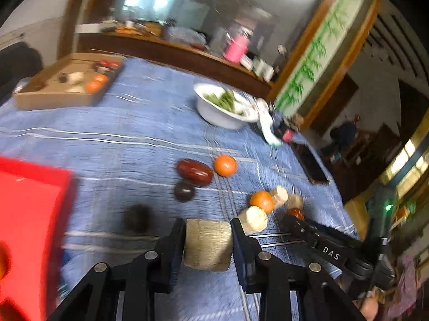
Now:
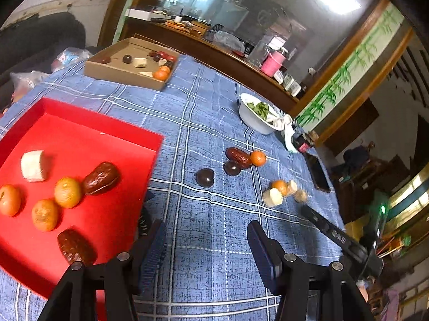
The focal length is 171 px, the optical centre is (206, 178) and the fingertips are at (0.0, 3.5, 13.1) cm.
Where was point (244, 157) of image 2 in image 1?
[200, 171]
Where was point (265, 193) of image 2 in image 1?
[240, 216]
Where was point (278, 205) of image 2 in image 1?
[262, 230]
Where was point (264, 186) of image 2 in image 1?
[239, 203]
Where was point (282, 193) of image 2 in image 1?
[266, 211]
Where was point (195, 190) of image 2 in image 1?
[127, 238]
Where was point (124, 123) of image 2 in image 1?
[29, 163]
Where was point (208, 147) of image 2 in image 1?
[149, 168]
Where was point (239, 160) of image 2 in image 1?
[192, 177]
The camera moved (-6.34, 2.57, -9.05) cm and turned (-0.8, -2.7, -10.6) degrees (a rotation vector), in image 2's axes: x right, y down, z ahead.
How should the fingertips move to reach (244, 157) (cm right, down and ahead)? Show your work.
In image 1: (200, 171)
Lens distortion: small
With the camera's turn undone = (200, 171) rotated by (0.8, 2.7, 10.6) degrees = (210, 168)
Shift in x = 210 - 244 = -34 px
Pixels from centre = 210 - 206 = 4 px
Depth = (focal length × move right - pixels from centre × move ahead) / shift = (171 × (-6.34) - 4 × (-9.05)) / (-34) = (-1084.14 - (-36.2)) / (-34) = -1047.94 / (-34) = 30.8 cm
Right of the camera ≈ 7.1 cm
Down from the camera ≈ -3.8 cm
From the fingertips = (right, down, depth) - fingertips = (7.1, -3.8, 30.8) - (0.0, 3.5, 13.1) = (7.1, -7.3, 17.7) cm
Between the fingers? no
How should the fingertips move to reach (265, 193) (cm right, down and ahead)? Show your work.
In image 1: (240, 216)
Lens distortion: small
With the camera's turn undone = (240, 216) rotated by (0.8, 2.7, 10.6) degrees = (241, 220)
Shift in y = 220 - 193 = 27 px
Pixels from centre = 220 - 178 = 42 px
Depth = (focal length × move down - pixels from centre × move ahead) / shift = (171 × 2.57 - 42 × (-9.05)) / 27 = (439.47 - (-380.1)) / 27 = 819.57 / 27 = 30.4 cm
Right of the camera ≈ 10.9 cm
Down from the camera ≈ 2.8 cm
From the fingertips = (right, down, depth) - fingertips = (10.9, 2.8, 30.4) - (0.0, 3.5, 13.1) = (10.9, -0.7, 17.3) cm
Between the fingers? no
